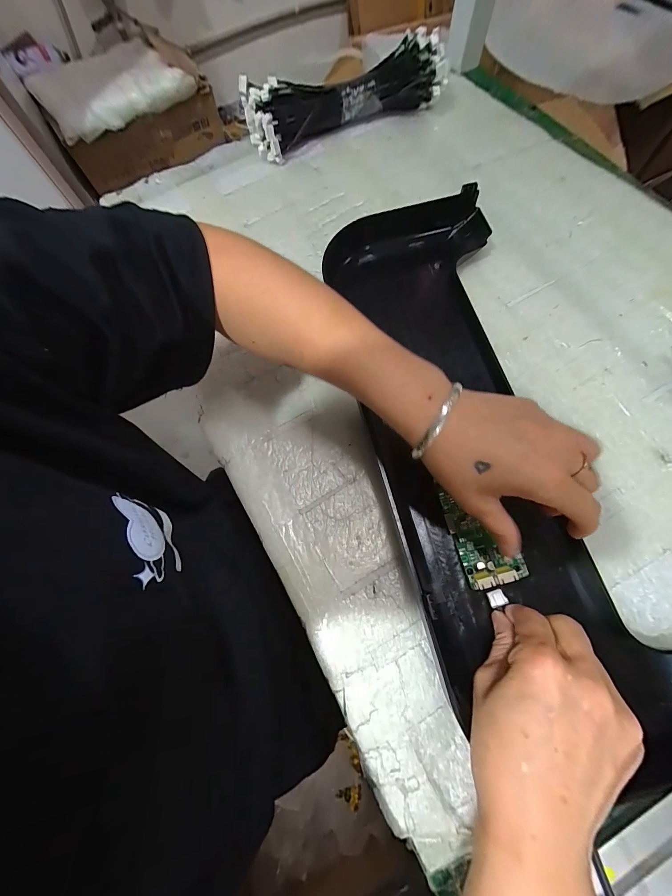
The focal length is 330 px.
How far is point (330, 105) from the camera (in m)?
0.405
